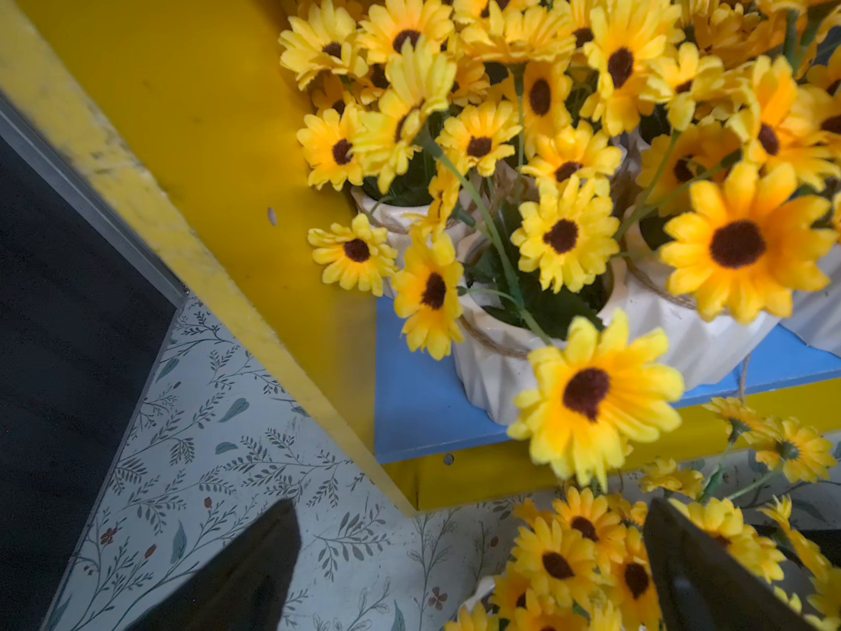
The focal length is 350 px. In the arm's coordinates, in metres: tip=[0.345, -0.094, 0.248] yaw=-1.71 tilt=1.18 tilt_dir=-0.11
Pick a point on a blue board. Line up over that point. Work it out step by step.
Blue board: at (429, 421)
Going straight down, the gripper lands at: (487, 597)
Gap right in the image ≈ -0.030 m
Gap up in the image ≈ 0.068 m
Image right, in the arm's axes = (cos(yaw), sin(yaw)) = (cos(-1.71), sin(-1.71)) = (-0.139, -0.990)
Image up, in the arm's axes = (-sin(yaw), cos(yaw)) = (0.990, -0.139)
Move = gap right * image right + gap up * image up = -0.030 * (-0.139, -0.990) + 0.068 * (0.990, -0.139) = (0.071, 0.020) m
Target = tip + move = (0.345, -0.094) + (0.071, 0.020) = (0.416, -0.074) m
Length of the move = sqrt(0.071^2 + 0.020^2) = 0.074 m
Lined up before moving (within 0.02 m)? 0.074 >= 0.02, so no
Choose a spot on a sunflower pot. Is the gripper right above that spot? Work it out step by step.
Sunflower pot: at (492, 364)
Going straight down, the gripper lands at: (487, 597)
Gap right in the image ≈ 0.008 m
Gap up in the image ≈ 0.067 m
Image right, in the arm's axes = (cos(yaw), sin(yaw)) = (cos(-1.71), sin(-1.71)) = (-0.139, -0.990)
Image up, in the arm's axes = (-sin(yaw), cos(yaw)) = (0.990, -0.139)
Move = gap right * image right + gap up * image up = 0.008 * (-0.139, -0.990) + 0.067 * (0.990, -0.139) = (0.065, -0.017) m
Target = tip + move = (0.345, -0.094) + (0.065, -0.017) = (0.410, -0.111) m
Length of the move = sqrt(0.065^2 + (-0.017)^2) = 0.067 m
Lined up (within 0.02 m)? 0.067 >= 0.02, so no
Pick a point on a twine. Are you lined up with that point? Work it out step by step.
Twine: at (474, 332)
Going straight down, the gripper lands at: (487, 597)
Gap right in the image ≈ 0.001 m
Gap up in the image ≈ 0.075 m
Image right, in the arm's axes = (cos(yaw), sin(yaw)) = (cos(-1.71), sin(-1.71)) = (-0.139, -0.990)
Image up, in the arm's axes = (-sin(yaw), cos(yaw)) = (0.990, -0.139)
Move = gap right * image right + gap up * image up = 0.001 * (-0.139, -0.990) + 0.075 * (0.990, -0.139) = (0.074, -0.011) m
Target = tip + move = (0.345, -0.094) + (0.074, -0.011) = (0.419, -0.105) m
Length of the move = sqrt(0.074^2 + (-0.011)^2) = 0.075 m
Lined up (within 0.02 m)? 0.075 >= 0.02, so no
